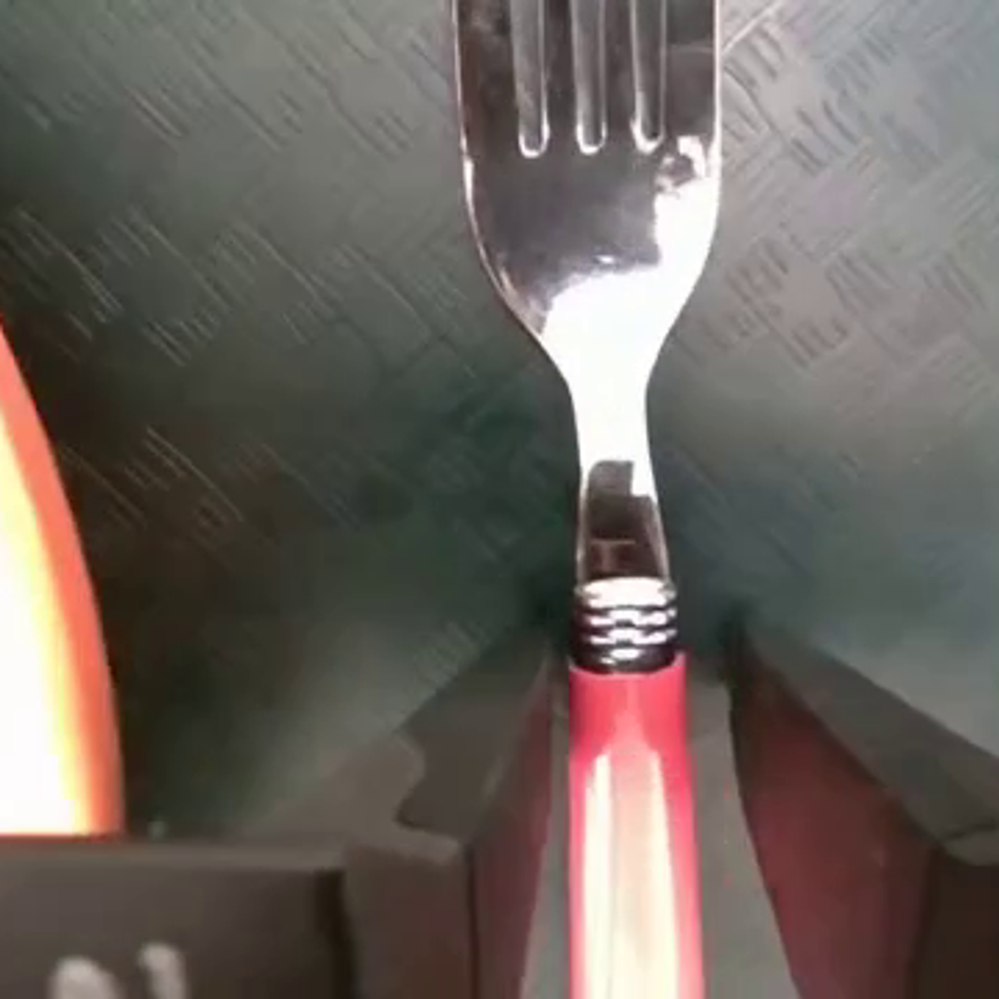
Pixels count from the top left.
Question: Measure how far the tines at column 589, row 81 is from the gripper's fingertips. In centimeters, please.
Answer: 6.4

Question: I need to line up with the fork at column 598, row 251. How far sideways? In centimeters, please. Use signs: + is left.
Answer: 0.6

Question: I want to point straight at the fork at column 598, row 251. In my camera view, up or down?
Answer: up

